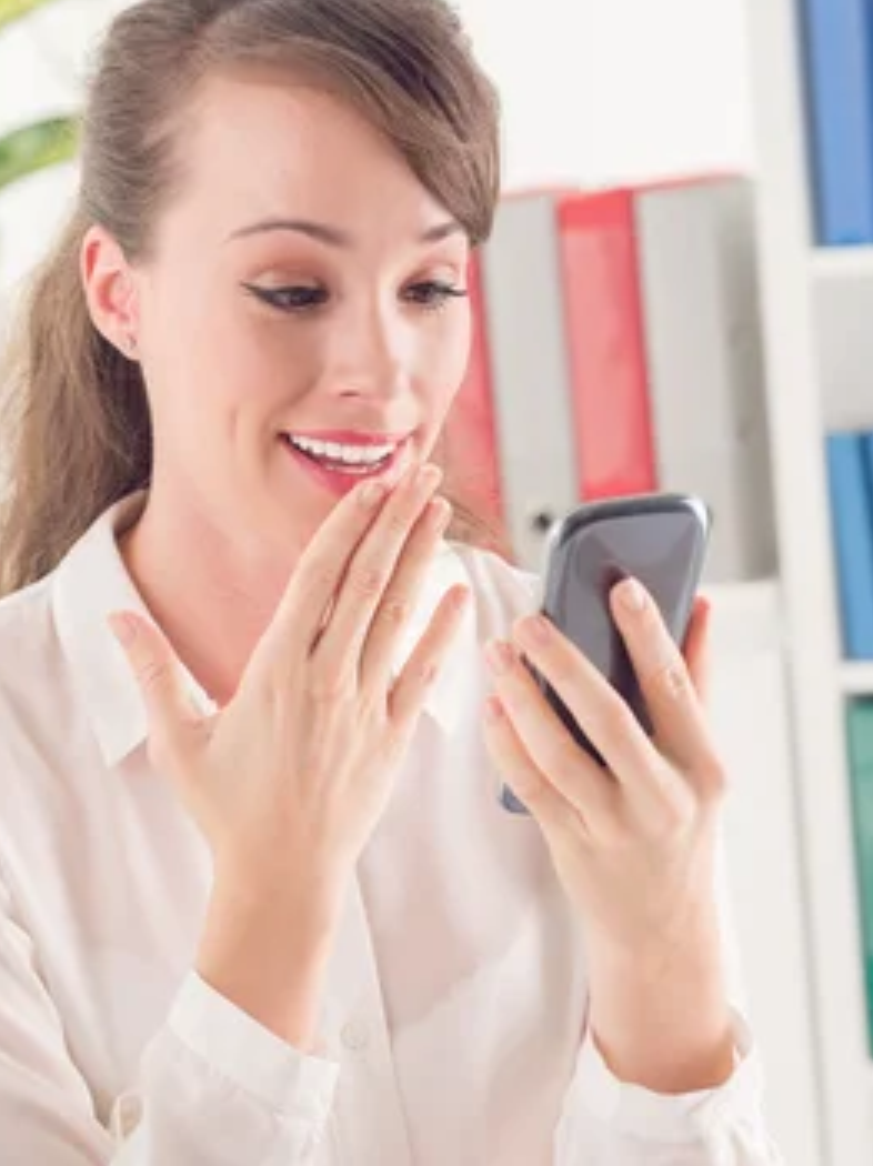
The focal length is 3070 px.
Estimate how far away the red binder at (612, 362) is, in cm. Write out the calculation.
Endpoints: (595, 191), (618, 495)
Real size ≈ 27.2 cm
Apparent size = √((618 - 595)² + (495 - 191)²) = 305 px
Distance from the camera = focal length · real size / apparent size = 3070 · 27.2 / 305 = 273.8 cm
